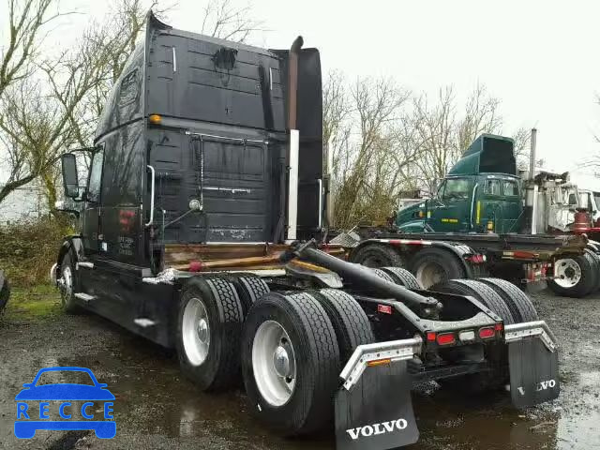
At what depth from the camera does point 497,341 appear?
4047mm

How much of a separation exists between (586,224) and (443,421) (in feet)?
32.2

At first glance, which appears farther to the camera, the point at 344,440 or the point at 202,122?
the point at 202,122

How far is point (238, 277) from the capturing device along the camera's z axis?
493cm

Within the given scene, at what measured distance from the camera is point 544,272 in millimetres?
10531

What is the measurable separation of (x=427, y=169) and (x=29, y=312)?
75.7ft

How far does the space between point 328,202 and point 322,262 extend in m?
1.77

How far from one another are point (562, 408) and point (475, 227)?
28.3 feet

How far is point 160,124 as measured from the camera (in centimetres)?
580

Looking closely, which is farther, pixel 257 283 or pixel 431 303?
pixel 257 283

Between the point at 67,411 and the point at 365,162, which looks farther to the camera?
the point at 365,162

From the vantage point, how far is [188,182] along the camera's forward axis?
238 inches

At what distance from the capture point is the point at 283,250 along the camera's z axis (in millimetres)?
6273

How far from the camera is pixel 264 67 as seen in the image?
260 inches

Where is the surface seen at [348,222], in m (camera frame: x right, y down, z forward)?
(1.96, -0.10, 22.12)

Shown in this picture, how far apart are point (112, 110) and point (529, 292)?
866 centimetres

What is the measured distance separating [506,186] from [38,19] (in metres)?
11.1

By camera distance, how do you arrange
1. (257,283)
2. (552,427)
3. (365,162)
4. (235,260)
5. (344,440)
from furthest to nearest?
(365,162) > (235,260) > (257,283) > (552,427) > (344,440)

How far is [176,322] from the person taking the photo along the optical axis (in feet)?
17.1

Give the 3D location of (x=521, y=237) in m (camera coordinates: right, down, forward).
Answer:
(4.45, 0.25, 10.94)

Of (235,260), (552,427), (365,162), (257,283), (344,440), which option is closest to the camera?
(344,440)

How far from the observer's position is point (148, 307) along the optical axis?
217 inches

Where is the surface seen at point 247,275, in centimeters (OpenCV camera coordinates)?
(-49, 47, 508)
